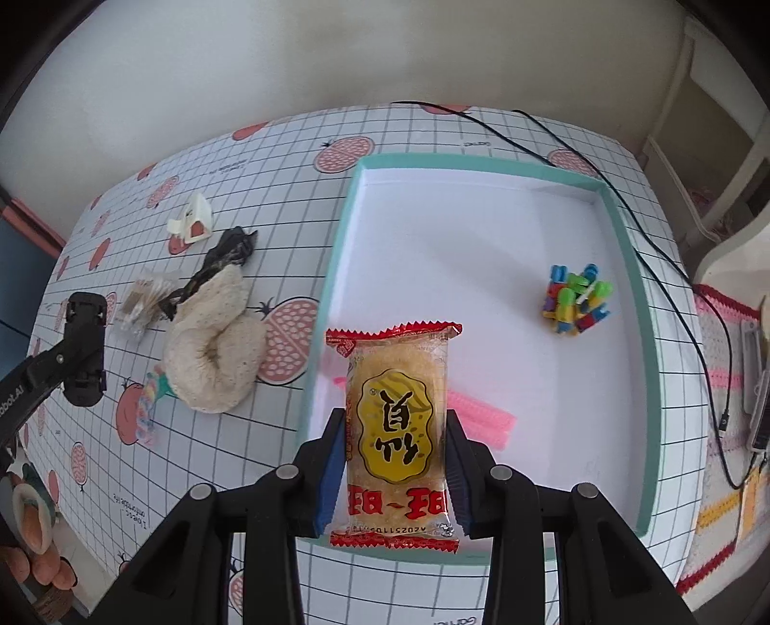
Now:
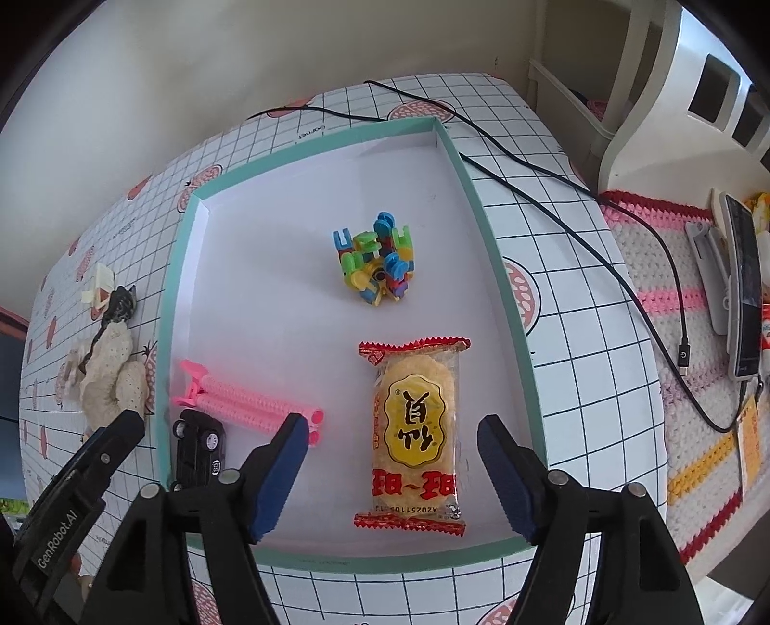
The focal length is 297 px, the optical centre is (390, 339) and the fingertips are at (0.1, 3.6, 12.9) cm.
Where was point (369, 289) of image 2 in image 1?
[569, 322]
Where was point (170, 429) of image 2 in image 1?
[314, 407]
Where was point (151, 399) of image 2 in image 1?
[266, 366]
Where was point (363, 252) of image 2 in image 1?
[574, 291]
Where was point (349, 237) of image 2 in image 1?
[565, 274]
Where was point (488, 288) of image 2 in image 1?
[629, 343]
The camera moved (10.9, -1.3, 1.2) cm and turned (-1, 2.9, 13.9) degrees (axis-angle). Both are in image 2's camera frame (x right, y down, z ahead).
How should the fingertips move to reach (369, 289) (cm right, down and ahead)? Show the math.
Same point in image 1: (569, 322)
Lens distortion: too large to triangulate
Estimated depth ≈ 15.4 cm
Right of the camera = (x - centre x) · depth / focal length = (369 - 390) · 15.4 / 297 = -1.1 cm
Down from the camera = (y - centre y) · depth / focal length = (289 - 339) · 15.4 / 297 = -2.6 cm
From the fingertips = (right, down, depth) - fingertips = (-1.1, -2.6, 15.4) - (0.1, 3.6, 12.9) = (-1.2, -6.2, 2.5) cm
Between the fingers? no
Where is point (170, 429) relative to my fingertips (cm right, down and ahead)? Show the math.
Same point in image 1: (314, 407)
Lens distortion: too large to triangulate
Estimated depth ≈ 15.6 cm
Right of the camera ≈ -15.2 cm
Down from the camera ≈ 6.2 cm
From the fingertips = (right, down, depth) - fingertips = (-15.2, 6.2, 15.6) - (0.1, 3.6, 12.9) = (-15.3, 2.6, 2.7) cm
Between the fingers? no
